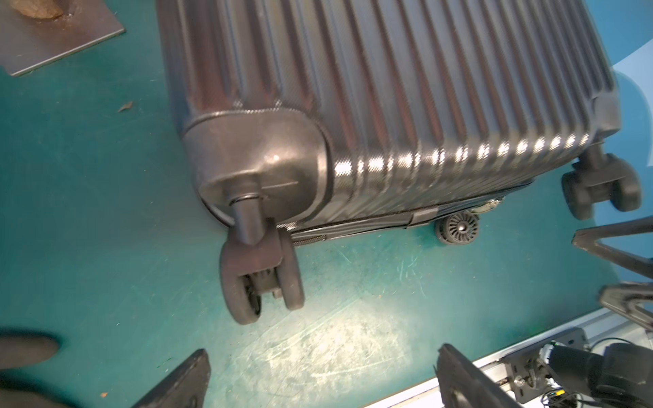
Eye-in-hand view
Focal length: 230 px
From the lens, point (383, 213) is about 215 mm away.
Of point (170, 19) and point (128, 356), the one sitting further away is point (128, 356).
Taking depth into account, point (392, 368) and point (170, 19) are 419 mm apart.
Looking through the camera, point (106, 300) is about 256 mm away.
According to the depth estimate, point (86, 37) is 297 mm from the camera.
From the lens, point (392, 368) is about 332 mm away.
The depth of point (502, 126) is 164 mm.
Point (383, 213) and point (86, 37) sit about 432 mm from each other.
